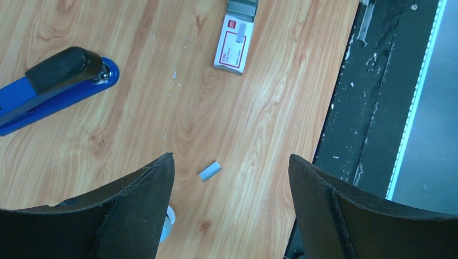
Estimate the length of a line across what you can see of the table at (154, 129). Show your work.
Real size ≈ 37.6 cm
Edge pixels: (19, 129), (321, 129)
Size in pixels = 321 - 19 = 302 px
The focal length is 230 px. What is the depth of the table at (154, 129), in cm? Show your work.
Depth = focal length · real size / size in pixels = 230 · 37.6 / 302 = 28.6 cm
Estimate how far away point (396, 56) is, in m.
0.336
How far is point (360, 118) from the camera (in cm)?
32.9
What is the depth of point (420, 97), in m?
0.342
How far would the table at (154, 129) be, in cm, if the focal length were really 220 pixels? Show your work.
Depth = focal length · real size / size in pixels = 220 · 37.6 / 302 = 27.4 cm
